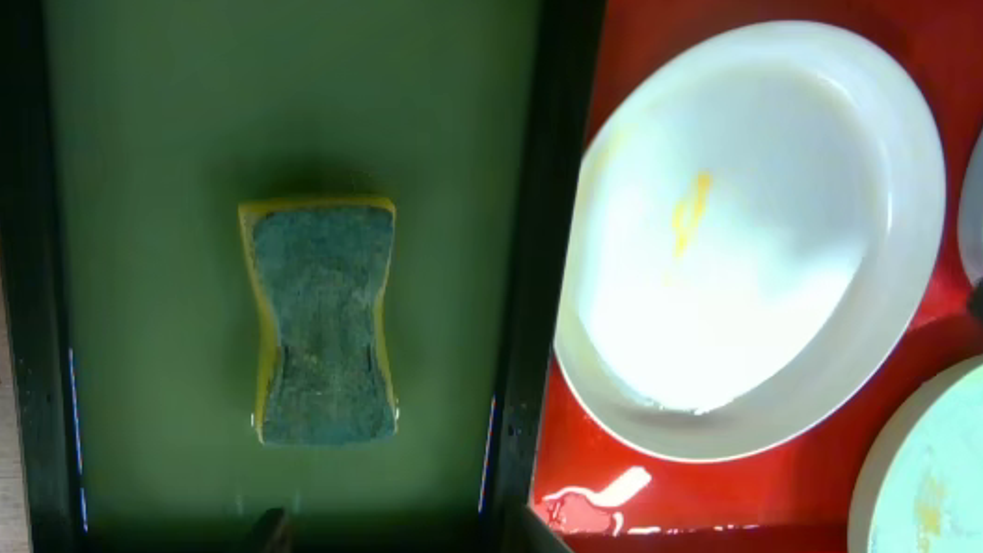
Query: Would tapping the sponge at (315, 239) from the right move it closer to the middle of the image?
Result: no
Query: If the image were rotated by two quarter turns, would the tray at (646, 512) sit on the right or left?
Result: left
